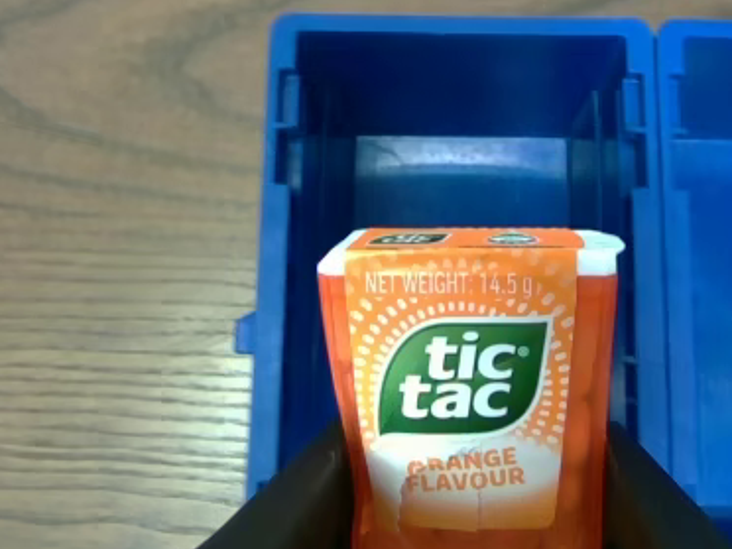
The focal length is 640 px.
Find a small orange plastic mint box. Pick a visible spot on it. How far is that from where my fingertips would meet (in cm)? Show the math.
Where the fingertips would meet: pixel (463, 462), depth ≈ 9.6 cm
Small orange plastic mint box: pixel (469, 311), depth ≈ 7.3 cm
Forward = object depth - fingertip depth = 7.3 - 9.6 = -2.3 cm
Right of the fingertips ≈ 0.1 cm
Down from the fingertips ≈ -2.6 cm
Distance = √(forward² + right² + down²) = √((-2.3)² + 0.1² + (-2.6)²) = 3.5 cm
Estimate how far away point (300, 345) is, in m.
0.16
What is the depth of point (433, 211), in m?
0.24
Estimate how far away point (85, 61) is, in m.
0.25
